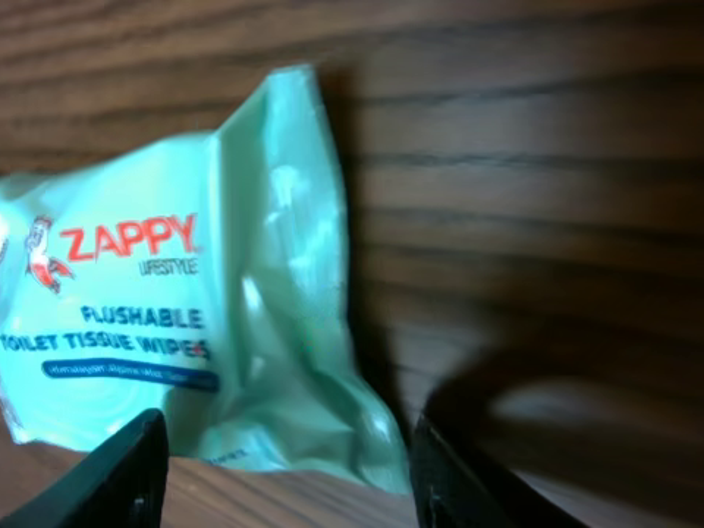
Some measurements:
Laterally, the packet at (150, 264) lies away from the gripper tips by 0.027 m left.
The packet at (150, 264) has a depth from the camera of 0.094 m.
